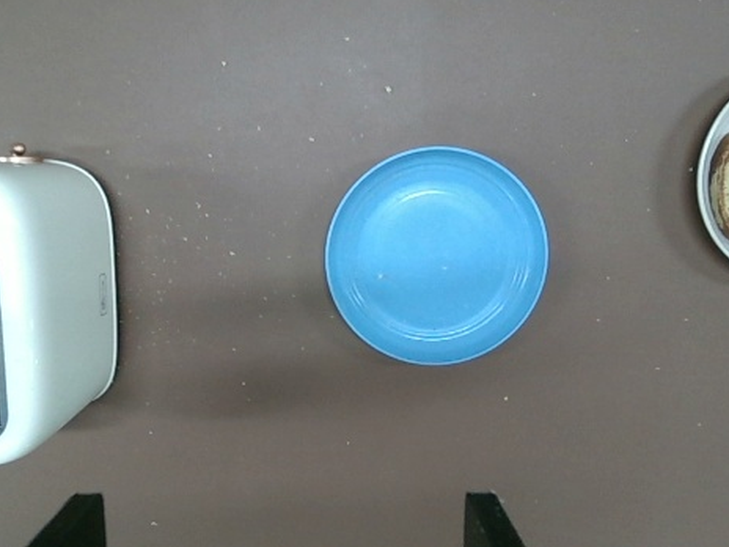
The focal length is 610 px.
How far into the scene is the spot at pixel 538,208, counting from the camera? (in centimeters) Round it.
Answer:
54 centimeters.
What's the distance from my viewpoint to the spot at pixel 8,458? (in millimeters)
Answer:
428 millimeters.
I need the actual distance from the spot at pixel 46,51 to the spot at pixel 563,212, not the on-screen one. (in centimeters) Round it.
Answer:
49 centimeters.
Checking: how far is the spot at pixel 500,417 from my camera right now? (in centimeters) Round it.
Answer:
61 centimeters.
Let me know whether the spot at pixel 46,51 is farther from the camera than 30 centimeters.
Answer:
Yes.
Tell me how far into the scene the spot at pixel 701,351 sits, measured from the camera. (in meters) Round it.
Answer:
0.60 meters.
